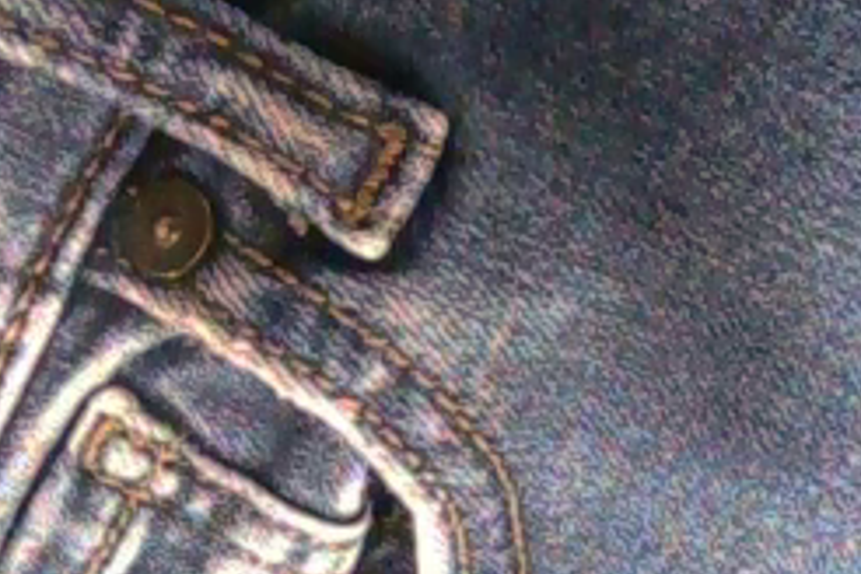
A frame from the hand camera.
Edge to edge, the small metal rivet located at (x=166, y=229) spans 10 millimeters.
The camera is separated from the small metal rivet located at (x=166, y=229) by 120 millimeters.
